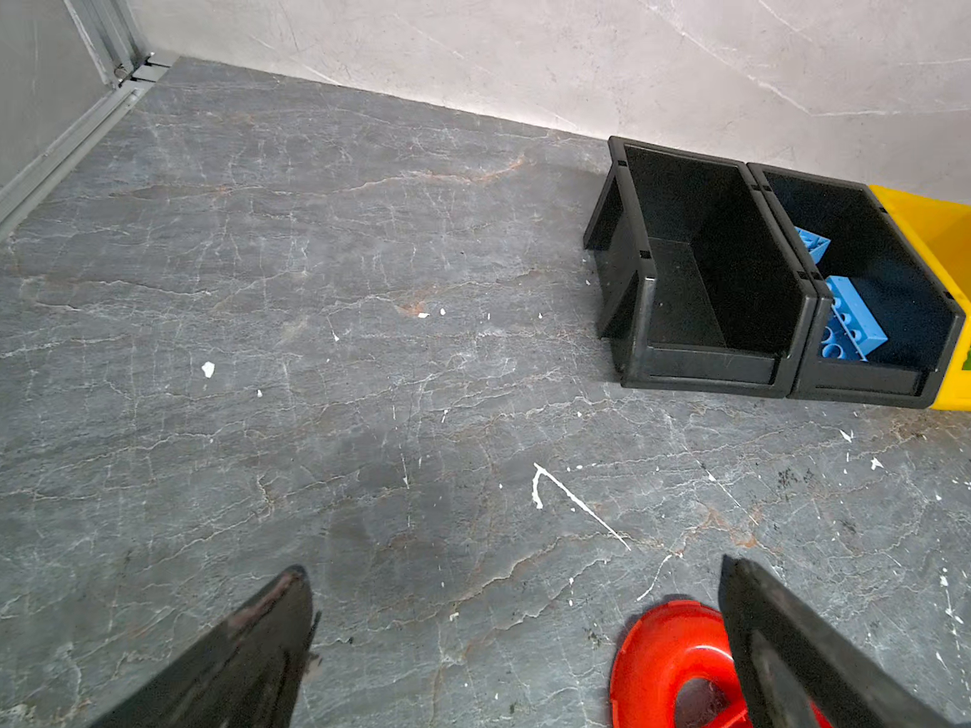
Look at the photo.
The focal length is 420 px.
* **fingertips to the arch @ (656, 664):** 15 centimeters
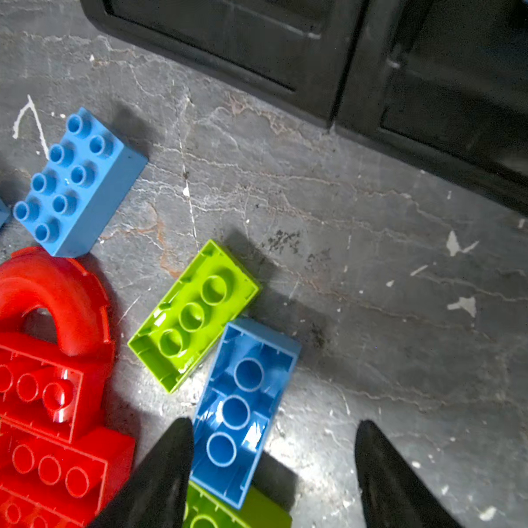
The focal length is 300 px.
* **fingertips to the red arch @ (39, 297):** 14 centimeters
